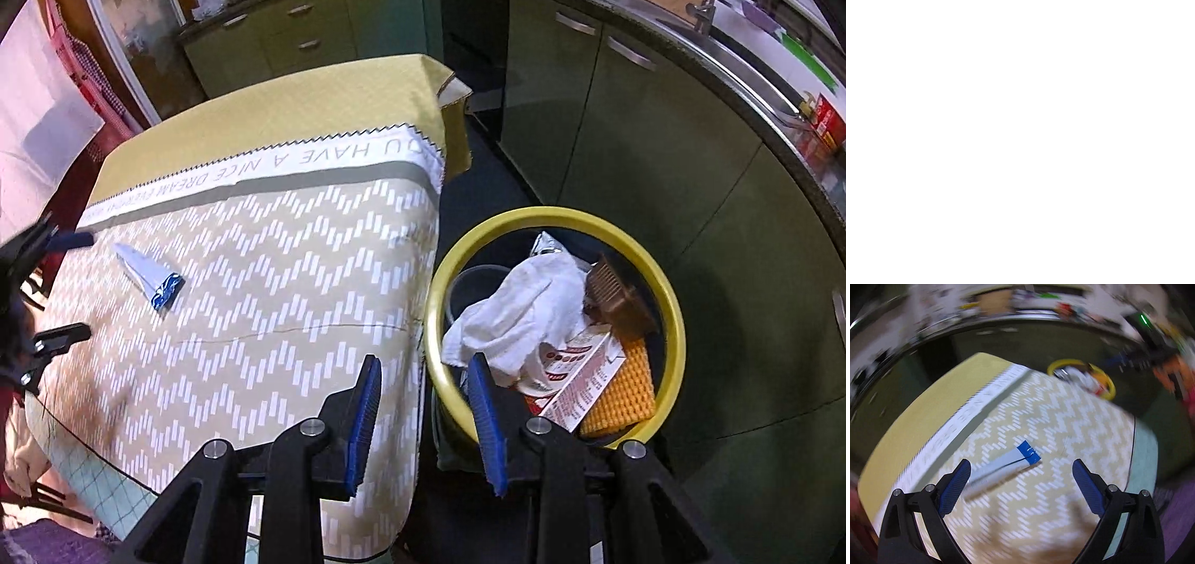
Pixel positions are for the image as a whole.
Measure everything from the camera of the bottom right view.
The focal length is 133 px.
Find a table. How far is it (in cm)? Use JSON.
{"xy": [1055, 417], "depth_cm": 23.7}
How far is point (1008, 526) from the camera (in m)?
0.136
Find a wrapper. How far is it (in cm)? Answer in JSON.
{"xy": [1005, 467], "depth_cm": 16.9}
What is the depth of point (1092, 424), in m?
0.222
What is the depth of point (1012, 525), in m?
0.137
